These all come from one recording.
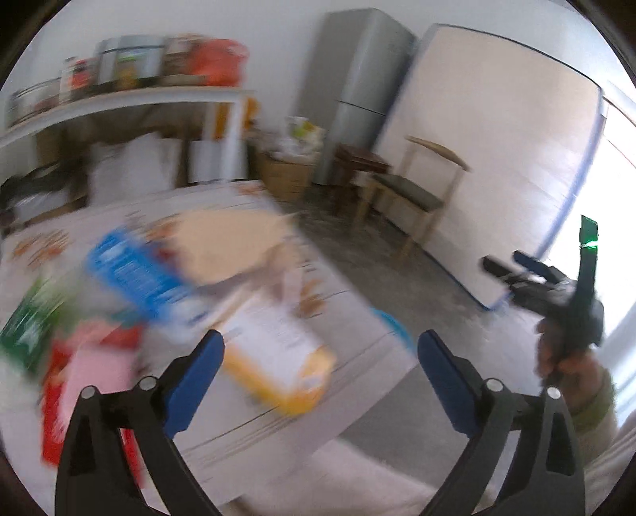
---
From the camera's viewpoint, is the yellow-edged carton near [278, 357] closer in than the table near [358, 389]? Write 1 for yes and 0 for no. 1
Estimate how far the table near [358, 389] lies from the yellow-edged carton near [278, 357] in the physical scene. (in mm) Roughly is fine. 118mm
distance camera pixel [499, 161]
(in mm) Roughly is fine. 1067mm
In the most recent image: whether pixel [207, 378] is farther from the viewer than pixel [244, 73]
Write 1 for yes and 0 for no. 0
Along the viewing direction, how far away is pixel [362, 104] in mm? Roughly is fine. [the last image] 1536mm
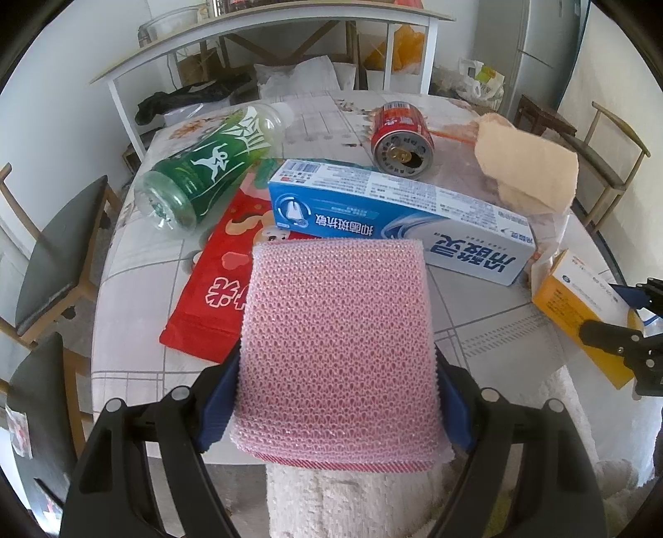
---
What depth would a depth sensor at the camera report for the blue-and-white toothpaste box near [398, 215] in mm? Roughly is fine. 158mm
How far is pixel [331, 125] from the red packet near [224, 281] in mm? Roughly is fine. 287mm
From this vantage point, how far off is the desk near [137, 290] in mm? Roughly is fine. 173mm
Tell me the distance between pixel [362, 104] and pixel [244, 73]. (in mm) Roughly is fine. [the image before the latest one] 954mm
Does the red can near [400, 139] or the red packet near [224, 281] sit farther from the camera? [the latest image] the red can
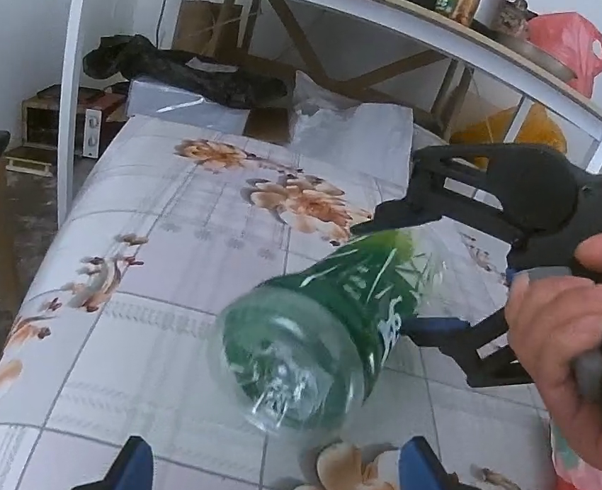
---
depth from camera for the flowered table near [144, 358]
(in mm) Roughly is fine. 201mm
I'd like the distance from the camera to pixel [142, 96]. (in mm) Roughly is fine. 954mm
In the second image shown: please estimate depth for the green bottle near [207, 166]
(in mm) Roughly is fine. 180mm
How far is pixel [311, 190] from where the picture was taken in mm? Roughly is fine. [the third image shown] 450mm
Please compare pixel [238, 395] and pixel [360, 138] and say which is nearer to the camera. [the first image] pixel [238, 395]
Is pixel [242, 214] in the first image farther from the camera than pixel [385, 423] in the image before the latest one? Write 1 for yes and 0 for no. 1
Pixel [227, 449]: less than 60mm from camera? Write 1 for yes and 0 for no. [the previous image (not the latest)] 0
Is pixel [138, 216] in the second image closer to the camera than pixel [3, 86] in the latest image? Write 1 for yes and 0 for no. 1
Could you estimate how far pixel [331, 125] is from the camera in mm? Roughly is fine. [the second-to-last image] 328mm
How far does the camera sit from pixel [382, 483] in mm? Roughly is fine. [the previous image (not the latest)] 121mm
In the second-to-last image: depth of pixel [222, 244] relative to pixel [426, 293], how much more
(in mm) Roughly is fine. 92mm
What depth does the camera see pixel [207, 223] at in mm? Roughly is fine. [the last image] 331mm
